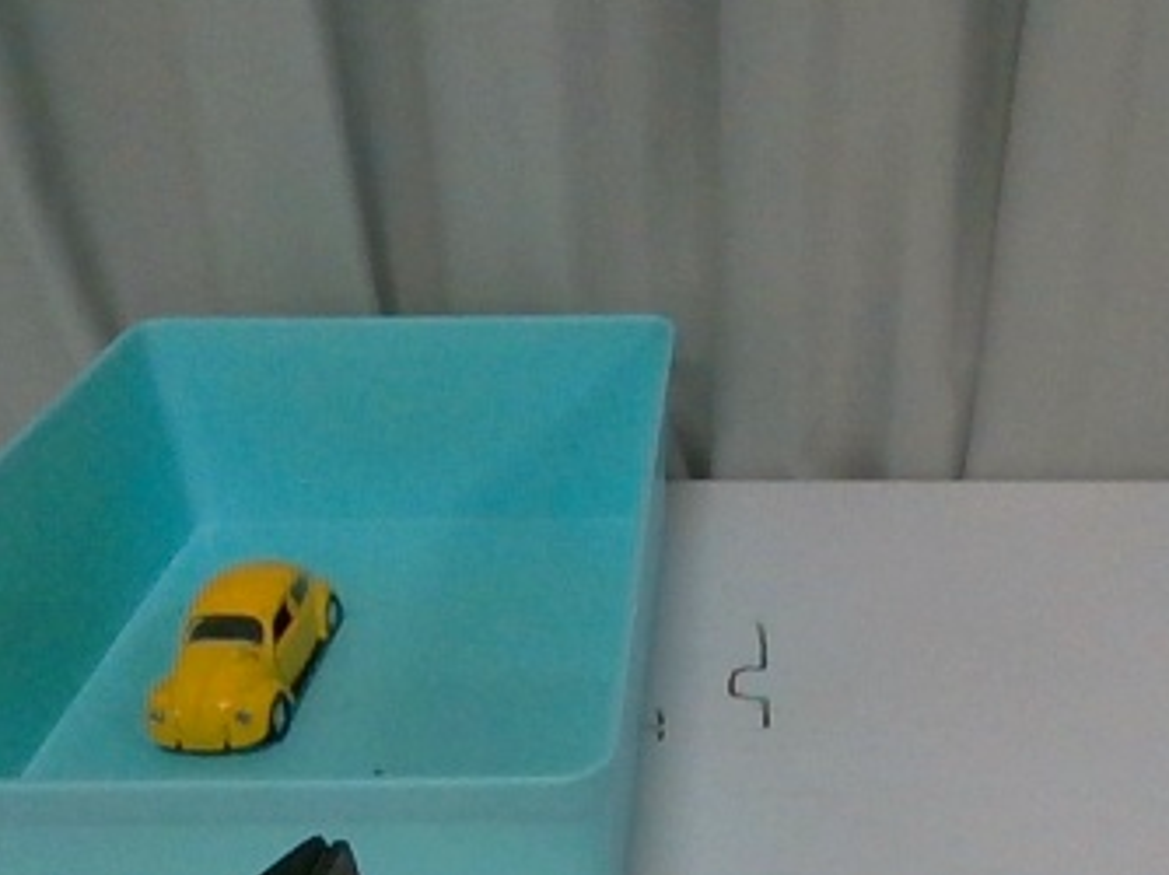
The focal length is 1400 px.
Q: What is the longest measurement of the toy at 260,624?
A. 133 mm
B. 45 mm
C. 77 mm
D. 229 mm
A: C
